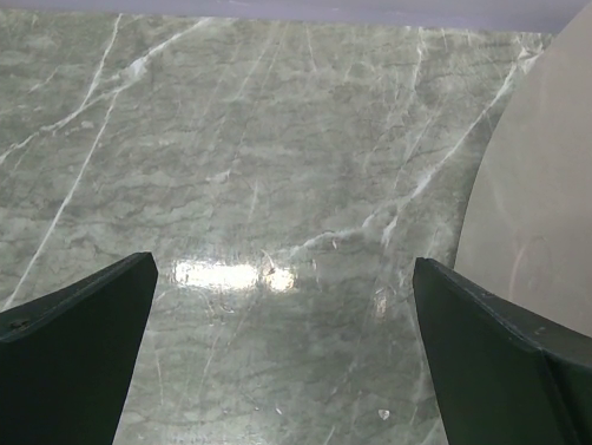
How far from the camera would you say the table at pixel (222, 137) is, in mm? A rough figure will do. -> 328mm
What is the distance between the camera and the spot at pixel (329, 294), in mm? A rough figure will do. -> 313mm
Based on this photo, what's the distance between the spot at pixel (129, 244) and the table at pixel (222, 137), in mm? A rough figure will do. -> 99mm
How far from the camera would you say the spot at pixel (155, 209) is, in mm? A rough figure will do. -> 324mm
